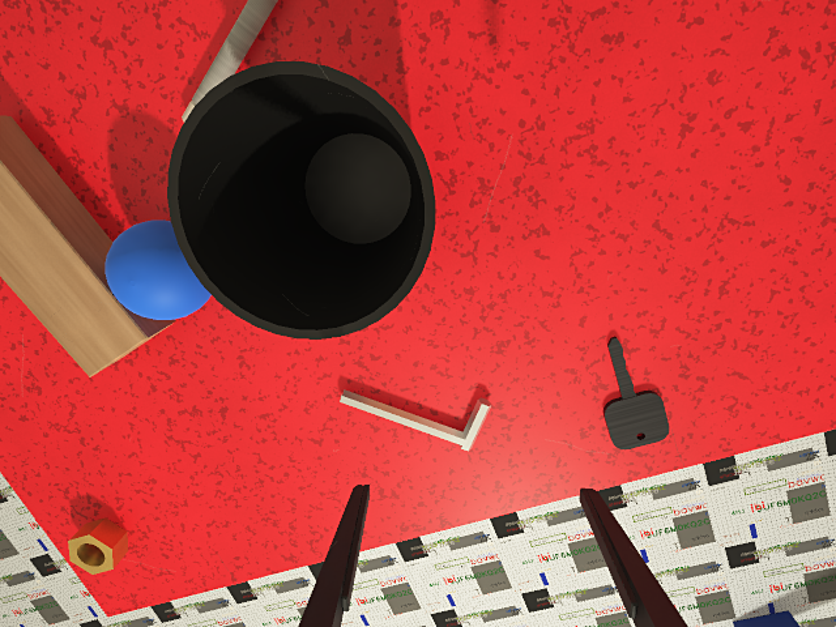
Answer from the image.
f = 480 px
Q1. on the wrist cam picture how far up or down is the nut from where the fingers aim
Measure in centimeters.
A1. 11.3 down

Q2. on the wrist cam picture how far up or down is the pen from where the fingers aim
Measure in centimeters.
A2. 13.3 up

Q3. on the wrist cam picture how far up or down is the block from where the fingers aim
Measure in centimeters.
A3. 5.0 up

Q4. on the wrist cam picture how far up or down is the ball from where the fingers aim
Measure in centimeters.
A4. 4.9 up

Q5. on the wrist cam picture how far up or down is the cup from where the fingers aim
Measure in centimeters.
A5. 7.4 up

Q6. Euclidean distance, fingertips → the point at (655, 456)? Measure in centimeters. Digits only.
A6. 14.6

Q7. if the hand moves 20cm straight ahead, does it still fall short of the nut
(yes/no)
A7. No.

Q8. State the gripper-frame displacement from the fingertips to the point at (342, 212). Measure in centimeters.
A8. 5.2 to the left, then 6.9 up, then 9.6 forward

